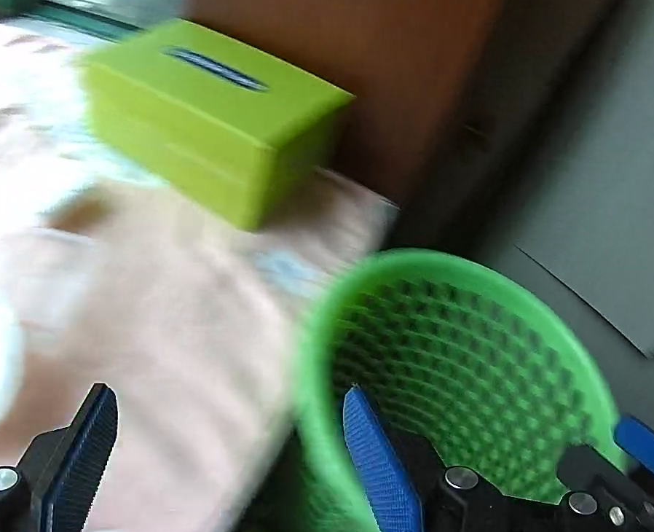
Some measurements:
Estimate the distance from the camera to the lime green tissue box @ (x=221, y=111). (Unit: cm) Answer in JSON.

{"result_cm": 30.9}

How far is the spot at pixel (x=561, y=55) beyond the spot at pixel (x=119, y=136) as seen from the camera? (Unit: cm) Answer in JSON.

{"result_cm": 21.4}

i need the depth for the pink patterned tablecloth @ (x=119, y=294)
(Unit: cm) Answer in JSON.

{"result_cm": 27.1}

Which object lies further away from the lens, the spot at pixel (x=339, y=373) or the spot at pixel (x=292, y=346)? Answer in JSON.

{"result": "spot at pixel (x=339, y=373)"}

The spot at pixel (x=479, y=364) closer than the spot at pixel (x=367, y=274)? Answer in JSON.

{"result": false}

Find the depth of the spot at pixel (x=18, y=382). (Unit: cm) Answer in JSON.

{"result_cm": 20.3}

